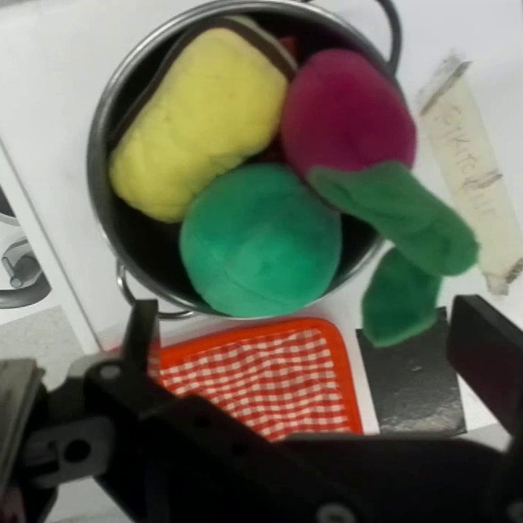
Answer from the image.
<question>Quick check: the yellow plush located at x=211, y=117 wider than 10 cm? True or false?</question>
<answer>False.</answer>
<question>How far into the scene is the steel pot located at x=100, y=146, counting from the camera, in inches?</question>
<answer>~7.9 in.</answer>
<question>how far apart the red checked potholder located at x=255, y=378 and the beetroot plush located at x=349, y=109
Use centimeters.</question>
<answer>~16.3 cm.</answer>
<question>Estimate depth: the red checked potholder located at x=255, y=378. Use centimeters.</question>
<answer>~28.6 cm.</answer>
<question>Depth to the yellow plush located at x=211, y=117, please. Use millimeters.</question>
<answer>~188 mm.</answer>
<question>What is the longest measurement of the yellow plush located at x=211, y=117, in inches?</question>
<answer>~3.1 in.</answer>
